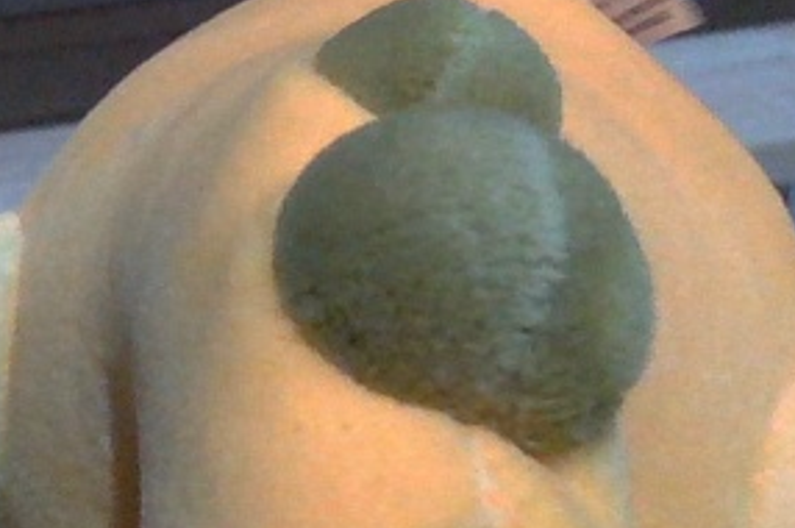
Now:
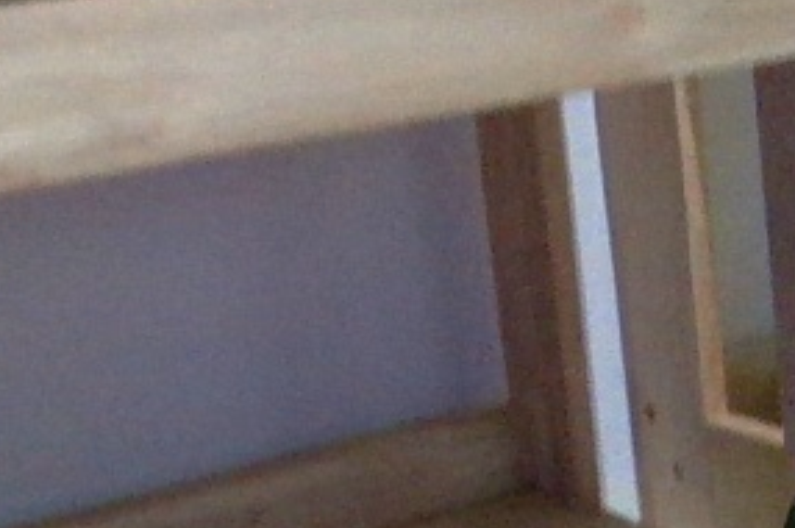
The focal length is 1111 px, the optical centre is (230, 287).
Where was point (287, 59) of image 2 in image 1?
out of view
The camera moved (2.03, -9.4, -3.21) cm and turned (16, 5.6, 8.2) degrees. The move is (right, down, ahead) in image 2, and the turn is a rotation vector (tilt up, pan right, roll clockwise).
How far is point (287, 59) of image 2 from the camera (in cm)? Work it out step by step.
In image 1: out of view, so can't triangulate
Estimated depth ≈ 31.2 cm
